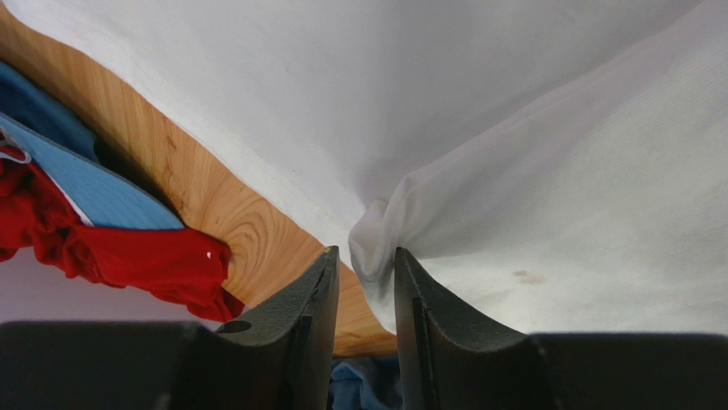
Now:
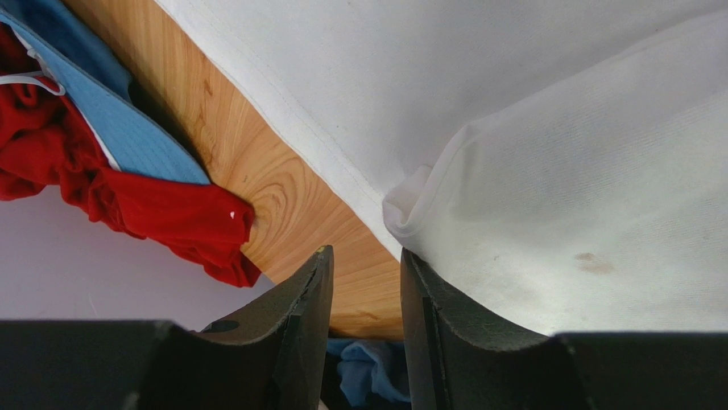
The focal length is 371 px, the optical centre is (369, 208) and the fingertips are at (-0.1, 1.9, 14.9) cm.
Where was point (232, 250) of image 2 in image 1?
[214, 287]
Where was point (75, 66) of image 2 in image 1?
[39, 136]
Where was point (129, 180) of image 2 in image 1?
[103, 234]
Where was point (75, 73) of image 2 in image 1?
[40, 142]
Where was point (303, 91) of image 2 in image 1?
[259, 142]
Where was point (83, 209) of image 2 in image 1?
[59, 267]
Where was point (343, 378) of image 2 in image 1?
[334, 398]
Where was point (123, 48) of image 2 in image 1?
[85, 111]
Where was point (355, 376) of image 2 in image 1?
[345, 394]
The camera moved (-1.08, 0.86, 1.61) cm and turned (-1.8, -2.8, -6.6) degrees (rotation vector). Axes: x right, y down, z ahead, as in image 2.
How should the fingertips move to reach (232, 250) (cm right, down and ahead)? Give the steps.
Match in image 1: (214, 287)
Lens distortion: small
Corrected for the turn = (214, 287) rotated by (1.8, 2.8, 6.6) degrees = (228, 257)
Shift in y = 257 - 250 = 7 px, too small to triangulate
Estimated depth ≈ 33.5 cm
Right of the camera = (x - centre x) · depth / focal length = (232 - 369) · 33.5 / 371 = -12.4 cm
Down from the camera = (y - centre y) · depth / focal length = (250 - 208) · 33.5 / 371 = 3.8 cm
From the fingertips = (right, down, depth) - fingertips = (-12.4, 3.8, 33.5) - (-0.1, 1.9, 14.9) = (-12.3, 1.9, 18.6) cm
Is that point where the fingertips would close? no
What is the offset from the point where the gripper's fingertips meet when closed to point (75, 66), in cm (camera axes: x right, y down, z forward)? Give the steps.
Match in image 1: (39, 136)
Lens distortion: small
Corrected for the turn = (39, 136) rotated by (1.8, 2.8, 6.6) degrees = (78, 92)
Shift in y = 92 - 66 = 26 px
Pixels from centre = 92 - 208 = -116 px
Depth = (focal length · move down - pixels from centre · move ahead) / shift = (371 · 0.86 - (-116) · 1.61) / 26 = (319.06 - (-186.76)) / 26 = 505.82 / 26 = 19.5 cm
Right of the camera ≈ -15.7 cm
Down from the camera ≈ -7.6 cm
From the fingertips = (right, down, depth) - fingertips = (-15.7, -7.6, 19.5) - (-0.1, 1.9, 14.9) = (-15.6, -9.5, 4.6) cm
Is that point where the fingertips would close? no
